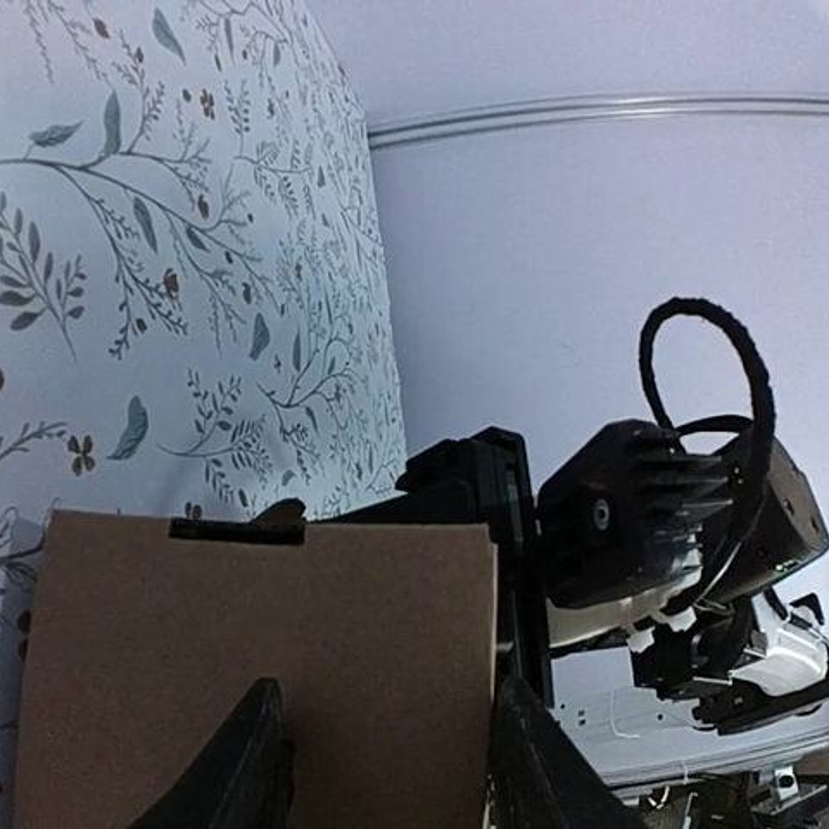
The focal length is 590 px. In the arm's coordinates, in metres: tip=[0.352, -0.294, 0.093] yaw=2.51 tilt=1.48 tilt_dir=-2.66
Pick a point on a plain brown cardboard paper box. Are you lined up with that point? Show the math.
Plain brown cardboard paper box: at (368, 620)
Spot straight below the gripper: (360, 710)
Error right in the image ≈ -0.002 m
Error up in the image ≈ 0.017 m
Image right, in the arm's axes = (cos(yaw), sin(yaw)) = (cos(2.51), sin(2.51)) = (-0.807, 0.590)
Image up, in the arm's axes = (-sin(yaw), cos(yaw)) = (-0.590, -0.807)
Move = error right × image right + error up × image up = -0.002 × (-0.807, 0.590) + 0.017 × (-0.590, -0.807) = (-0.008, -0.015) m
New position = tip + move = (0.352, -0.294) + (-0.008, -0.015) = (0.344, -0.309) m
Length of the move = √((-0.008)² + (-0.015)²) = 0.017 m
Lined up (within 0.02 m)? 0.017 < 0.02, so yes
